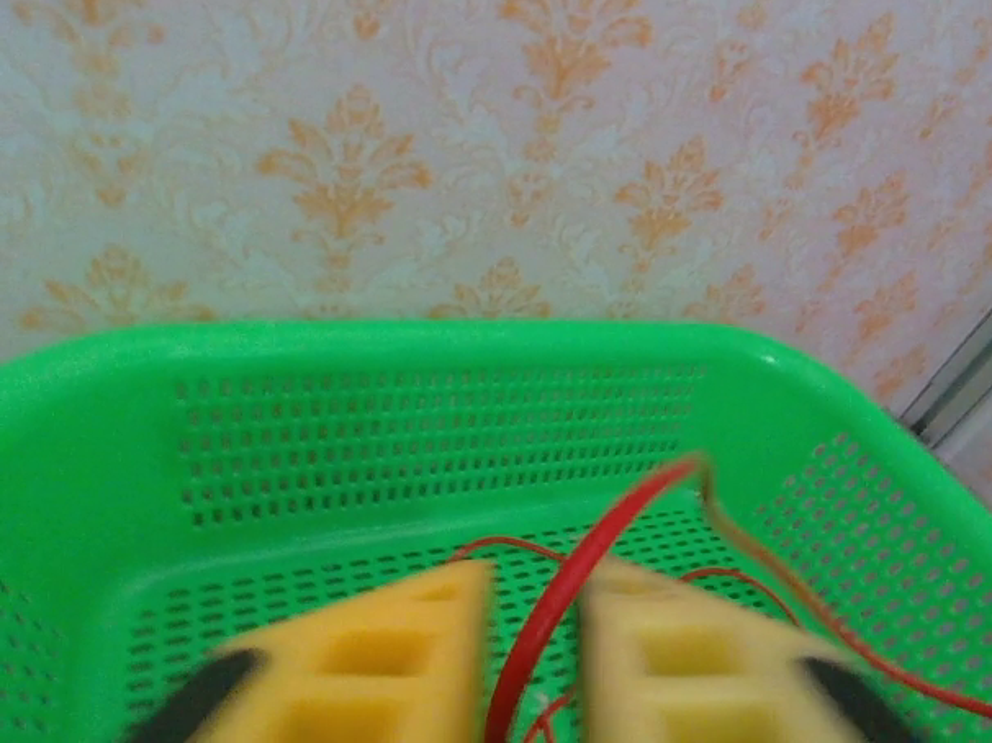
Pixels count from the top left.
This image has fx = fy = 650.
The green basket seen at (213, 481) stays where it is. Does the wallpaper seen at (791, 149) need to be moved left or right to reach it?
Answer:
left
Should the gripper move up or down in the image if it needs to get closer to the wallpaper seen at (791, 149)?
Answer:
up
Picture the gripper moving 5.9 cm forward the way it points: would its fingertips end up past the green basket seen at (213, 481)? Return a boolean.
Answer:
false
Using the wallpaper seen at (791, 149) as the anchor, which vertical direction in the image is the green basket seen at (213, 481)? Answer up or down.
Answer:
down
